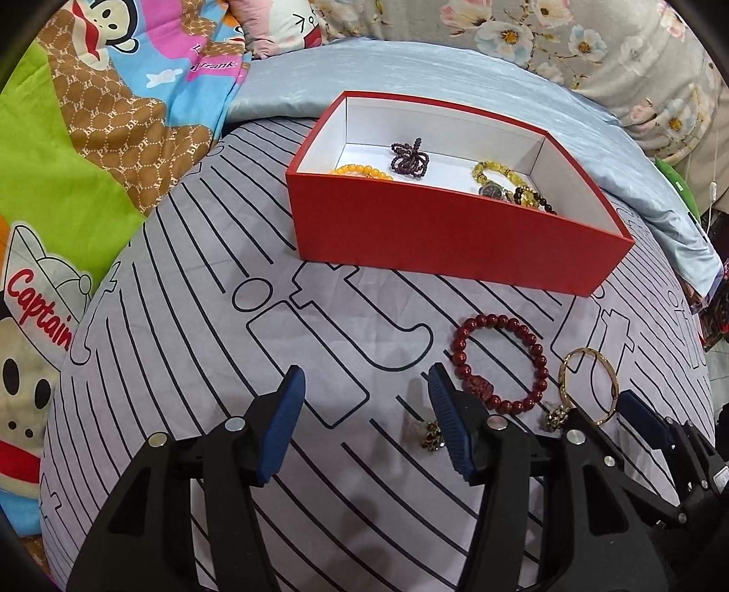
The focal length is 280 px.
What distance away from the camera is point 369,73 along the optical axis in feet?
1.237

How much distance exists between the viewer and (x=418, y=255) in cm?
16.3

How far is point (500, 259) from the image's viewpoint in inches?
6.13

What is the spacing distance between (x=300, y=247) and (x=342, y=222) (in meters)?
0.037

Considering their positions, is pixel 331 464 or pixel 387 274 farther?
pixel 387 274

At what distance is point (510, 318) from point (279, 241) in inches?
6.42

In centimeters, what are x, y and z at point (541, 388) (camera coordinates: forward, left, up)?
(13.3, -10.2, -5.3)

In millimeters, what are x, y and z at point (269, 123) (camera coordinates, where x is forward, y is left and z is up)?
(310, 129, 232)

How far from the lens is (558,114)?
41.9 cm

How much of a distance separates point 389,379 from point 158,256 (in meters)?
0.193

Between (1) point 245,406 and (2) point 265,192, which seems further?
(2) point 265,192

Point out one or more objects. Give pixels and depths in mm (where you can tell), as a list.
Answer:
- small dark-faced wristwatch [493,191]: 213 mm
- orange bead bracelet [363,172]

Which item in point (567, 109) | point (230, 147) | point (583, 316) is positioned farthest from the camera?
point (567, 109)

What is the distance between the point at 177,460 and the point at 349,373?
95mm

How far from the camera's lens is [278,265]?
17.6 centimetres

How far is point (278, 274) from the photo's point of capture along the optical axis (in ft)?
0.564

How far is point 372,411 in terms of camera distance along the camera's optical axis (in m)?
0.130

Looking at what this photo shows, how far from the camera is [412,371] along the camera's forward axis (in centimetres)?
14.2
